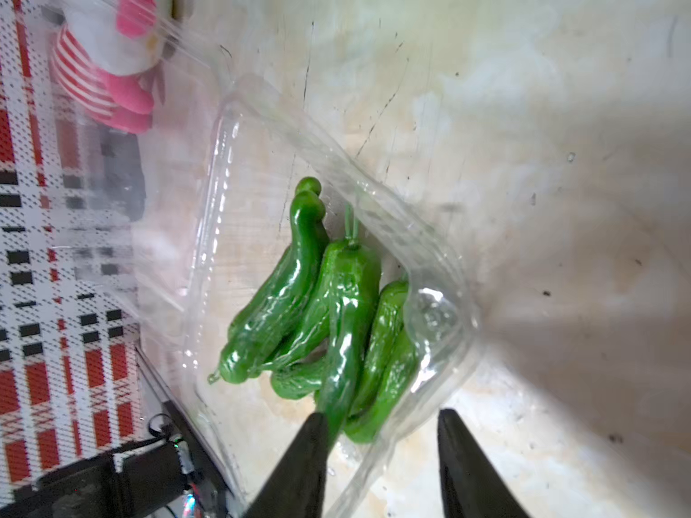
quick check: the pink-and-white plush left or right of the tool tip
Answer: Left
how much further forward from fingertips to the pink-and-white plush
Report lengths in metres. A rough figure will do.
Answer: 0.25 metres
